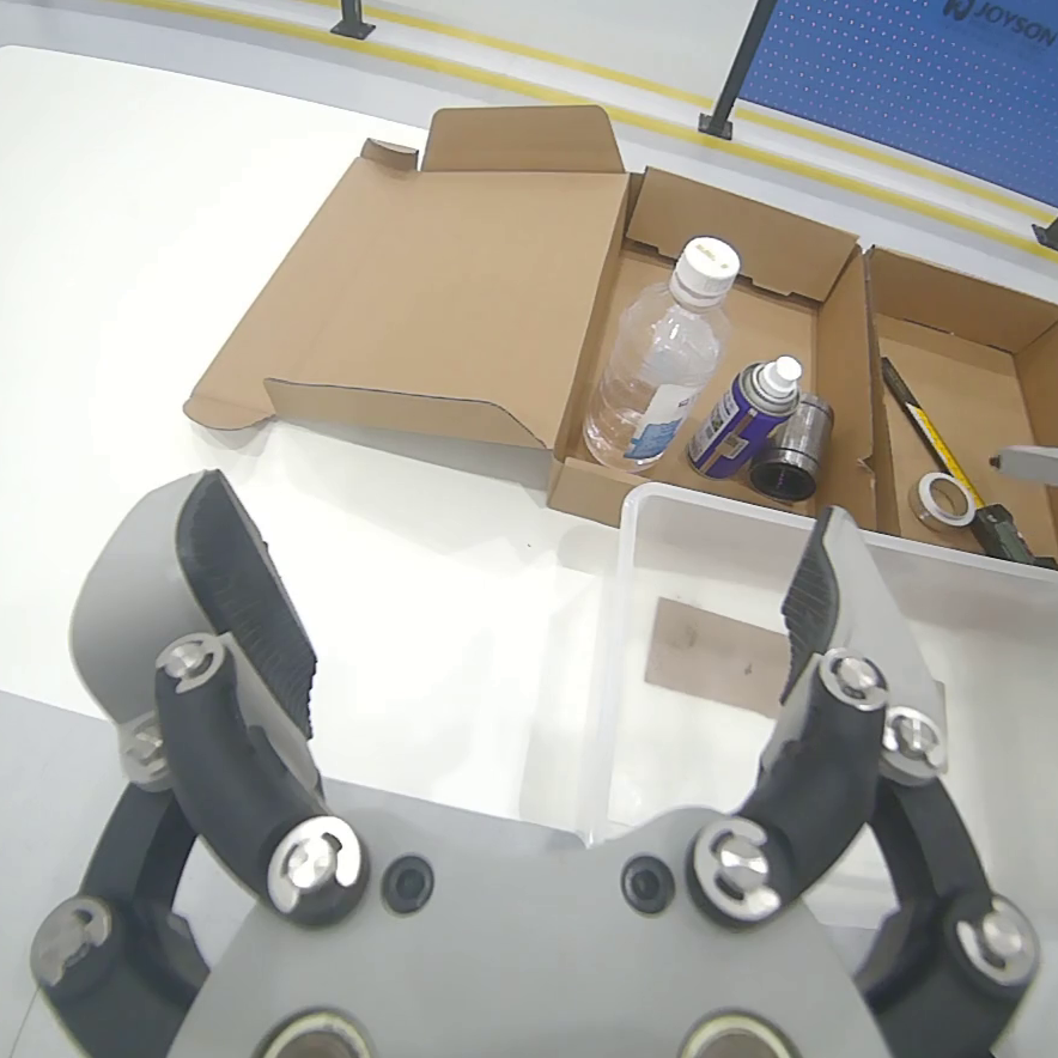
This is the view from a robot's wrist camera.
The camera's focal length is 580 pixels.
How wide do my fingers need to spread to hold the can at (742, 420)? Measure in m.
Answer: 0.040 m
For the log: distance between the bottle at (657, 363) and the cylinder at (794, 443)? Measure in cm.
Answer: 15.1 cm
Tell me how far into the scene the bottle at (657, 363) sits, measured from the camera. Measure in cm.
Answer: 32.9 cm
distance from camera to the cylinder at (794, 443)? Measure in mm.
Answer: 413 mm
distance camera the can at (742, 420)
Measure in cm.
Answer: 38.0 cm
